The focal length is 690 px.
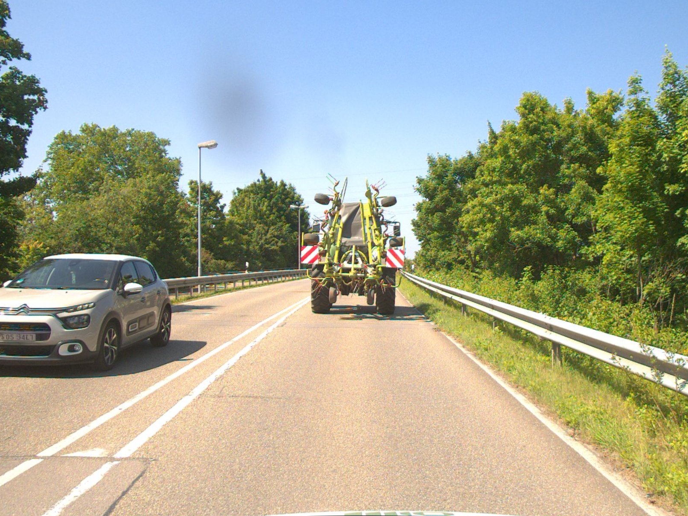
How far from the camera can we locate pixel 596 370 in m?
8.37

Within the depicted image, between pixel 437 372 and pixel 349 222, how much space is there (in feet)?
25.3

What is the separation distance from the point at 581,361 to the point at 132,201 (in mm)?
33250

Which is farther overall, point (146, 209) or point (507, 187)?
point (146, 209)

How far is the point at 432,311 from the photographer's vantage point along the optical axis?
18418mm

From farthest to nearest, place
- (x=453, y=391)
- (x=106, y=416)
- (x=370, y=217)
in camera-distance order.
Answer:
(x=370, y=217) > (x=453, y=391) > (x=106, y=416)

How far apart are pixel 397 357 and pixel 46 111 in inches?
582

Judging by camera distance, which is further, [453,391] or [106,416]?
[453,391]

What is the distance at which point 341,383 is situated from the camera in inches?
327

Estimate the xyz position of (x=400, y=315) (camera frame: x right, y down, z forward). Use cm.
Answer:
(149, 145, 1828)

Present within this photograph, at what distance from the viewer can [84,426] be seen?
6.11 metres

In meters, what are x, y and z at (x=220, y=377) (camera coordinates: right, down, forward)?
(-1.55, 1.43, 8.75)

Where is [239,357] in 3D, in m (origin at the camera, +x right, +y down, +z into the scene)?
(-1.57, 1.42, 10.50)

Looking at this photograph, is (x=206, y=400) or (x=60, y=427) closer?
(x=60, y=427)

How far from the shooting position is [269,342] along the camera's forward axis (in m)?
12.2

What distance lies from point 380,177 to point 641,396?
11.6 meters

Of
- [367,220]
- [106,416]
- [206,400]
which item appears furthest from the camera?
[367,220]

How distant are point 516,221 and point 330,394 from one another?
2199 cm

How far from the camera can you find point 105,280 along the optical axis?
11885 millimetres

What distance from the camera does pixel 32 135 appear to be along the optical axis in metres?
19.3

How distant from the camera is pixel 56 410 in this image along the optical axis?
22.7 ft

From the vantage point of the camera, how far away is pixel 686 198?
19740mm

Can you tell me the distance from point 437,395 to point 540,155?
67.2ft
